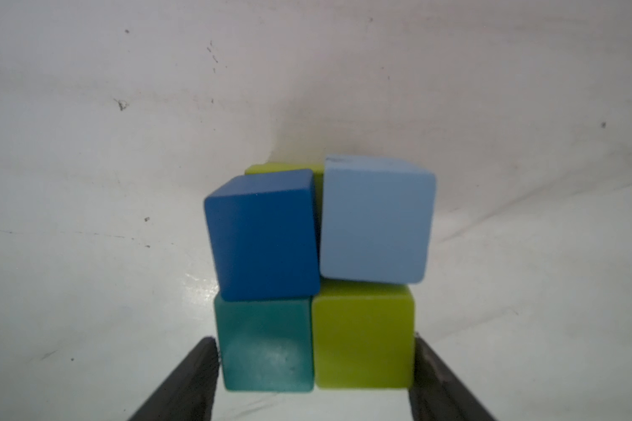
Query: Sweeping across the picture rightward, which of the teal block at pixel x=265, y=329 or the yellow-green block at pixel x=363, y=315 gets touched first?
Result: The teal block
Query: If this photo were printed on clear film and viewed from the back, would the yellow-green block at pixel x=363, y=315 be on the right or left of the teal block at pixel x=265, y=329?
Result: Left
